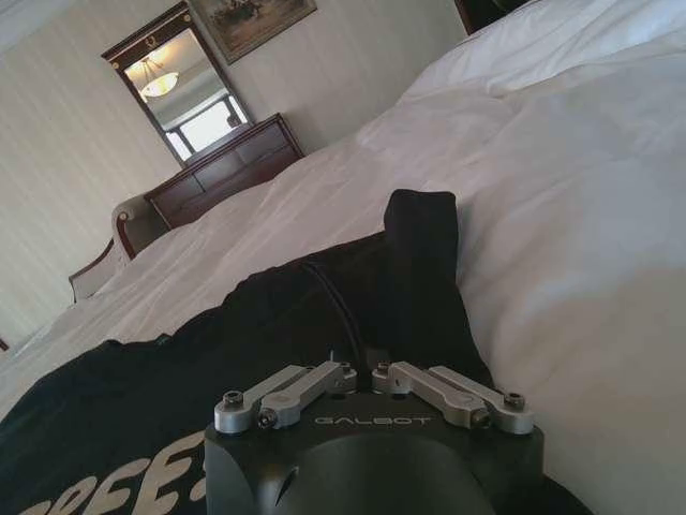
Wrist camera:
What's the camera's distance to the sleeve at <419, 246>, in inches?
10.2 inches.
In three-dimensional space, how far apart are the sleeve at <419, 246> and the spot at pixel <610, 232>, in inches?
4.0 inches.
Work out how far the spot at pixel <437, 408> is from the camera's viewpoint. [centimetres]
13.3 centimetres.
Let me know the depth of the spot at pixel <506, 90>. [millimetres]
736 millimetres.
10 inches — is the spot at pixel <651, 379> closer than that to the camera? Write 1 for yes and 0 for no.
1
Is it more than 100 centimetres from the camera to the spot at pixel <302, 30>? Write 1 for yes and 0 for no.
1
